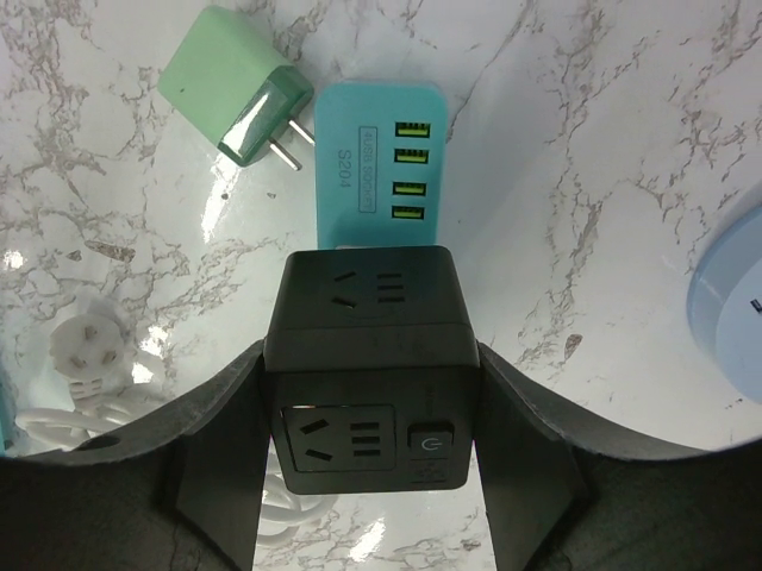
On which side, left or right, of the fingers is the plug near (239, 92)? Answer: Left
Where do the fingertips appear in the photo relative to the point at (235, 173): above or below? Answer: Below
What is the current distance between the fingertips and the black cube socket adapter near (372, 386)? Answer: 2.8 centimetres
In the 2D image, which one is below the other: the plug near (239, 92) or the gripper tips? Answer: The gripper tips
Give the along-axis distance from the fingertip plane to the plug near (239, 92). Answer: 8.5 centimetres
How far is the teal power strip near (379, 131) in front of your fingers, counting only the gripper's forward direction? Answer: 7.2 centimetres
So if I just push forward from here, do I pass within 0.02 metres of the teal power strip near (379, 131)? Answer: No
